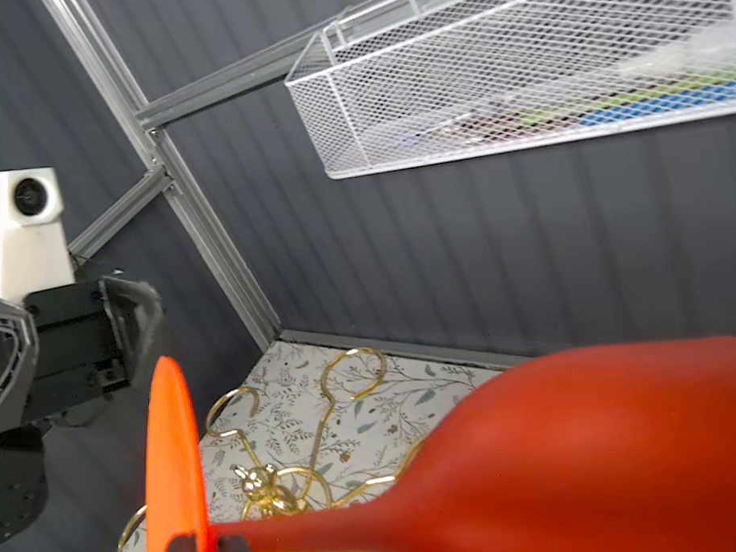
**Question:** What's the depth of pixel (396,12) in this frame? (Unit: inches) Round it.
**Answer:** Pixel (396,12) appears at a camera distance of 22 inches.

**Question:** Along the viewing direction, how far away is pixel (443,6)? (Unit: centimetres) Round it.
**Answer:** Pixel (443,6) is at a depth of 52 centimetres.

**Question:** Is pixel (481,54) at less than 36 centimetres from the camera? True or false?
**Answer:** False

